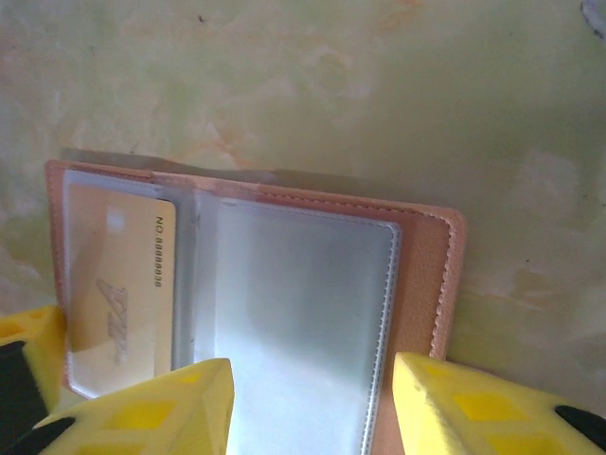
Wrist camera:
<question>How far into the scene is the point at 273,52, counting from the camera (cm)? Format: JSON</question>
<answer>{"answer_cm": 11}</answer>
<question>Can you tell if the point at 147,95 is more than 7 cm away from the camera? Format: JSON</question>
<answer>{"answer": true}</answer>
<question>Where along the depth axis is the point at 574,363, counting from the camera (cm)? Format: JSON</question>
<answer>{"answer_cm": 9}</answer>
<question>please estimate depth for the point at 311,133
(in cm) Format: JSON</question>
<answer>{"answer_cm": 11}</answer>
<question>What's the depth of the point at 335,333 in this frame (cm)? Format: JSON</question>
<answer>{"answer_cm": 11}</answer>
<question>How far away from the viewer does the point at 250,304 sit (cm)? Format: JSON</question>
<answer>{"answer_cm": 12}</answer>
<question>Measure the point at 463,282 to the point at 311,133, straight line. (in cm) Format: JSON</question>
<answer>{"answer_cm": 6}</answer>
